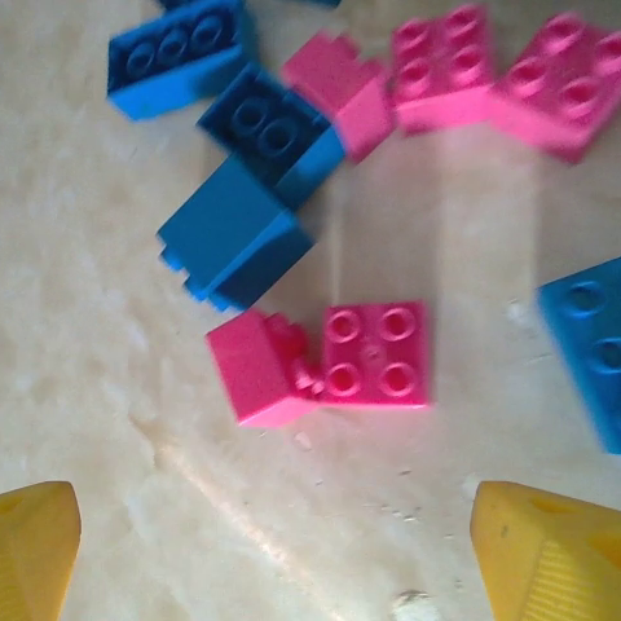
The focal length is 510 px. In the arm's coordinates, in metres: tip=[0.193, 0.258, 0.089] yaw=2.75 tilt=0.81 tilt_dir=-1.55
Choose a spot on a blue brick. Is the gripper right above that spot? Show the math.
Blue brick: at (616, 316)
Spot straight below the gripper: (370, 486)
Error right in the picture ~ 0.072 m
Error up in the picture ~ 0.044 m
Picture right, in the arm's axes = (cos(yaw), sin(yaw)) = (cos(2.75), sin(2.75)) = (-0.924, 0.382)
Picture up, in the arm's axes = (-sin(yaw), cos(yaw)) = (-0.382, -0.924)
Move = error right * picture right + error up * picture up = 0.072 * (-0.924, 0.382) + 0.044 * (-0.382, -0.924) = (-0.083, -0.013) m
Target = tip + move = (0.193, 0.258) + (-0.083, -0.013) = (0.110, 0.245) m
Length of the move = sqrt((-0.083)**2 + (-0.013)**2) = 0.084 m
Lined up (within 0.02 m)? 0.084 >= 0.02, so no
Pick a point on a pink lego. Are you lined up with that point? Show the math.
Pink lego: at (578, 70)
Spot straight below the gripper: (370, 486)
Error right in the picture ~ 0.074 m
Error up in the picture ~ 0.118 m
Picture right, in the arm's axes = (cos(yaw), sin(yaw)) = (cos(2.75), sin(2.75)) = (-0.924, 0.382)
Picture up, in the arm's axes = (-sin(yaw), cos(yaw)) = (-0.382, -0.924)
Move = error right * picture right + error up * picture up = 0.074 * (-0.924, 0.382) + 0.118 * (-0.382, -0.924) = (-0.113, -0.081) m
Target = tip + move = (0.193, 0.258) + (-0.113, -0.081) = (0.080, 0.177) m
Length of the move = sqrt((-0.113)**2 + (-0.081)**2) = 0.139 m
Lined up (within 0.02 m)? 0.139 >= 0.02, so no
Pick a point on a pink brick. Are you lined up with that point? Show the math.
Pink brick: at (444, 74)
Spot straight below the gripper: (370, 486)
Error right in the picture ~ 0.037 m
Error up in the picture ~ 0.129 m
Picture right, in the arm's axes = (cos(yaw), sin(yaw)) = (cos(2.75), sin(2.75)) = (-0.924, 0.382)
Picture up, in the arm's axes = (-sin(yaw), cos(yaw)) = (-0.382, -0.924)
Move = error right * picture right + error up * picture up = 0.037 * (-0.924, 0.382) + 0.129 * (-0.382, -0.924) = (-0.083, -0.105) m
Target = tip + move = (0.193, 0.258) + (-0.083, -0.105) = (0.110, 0.153) m
Length of the move = sqrt((-0.083)**2 + (-0.105)**2) = 0.134 m
Lined up (within 0.02 m)? 0.134 >= 0.02, so no
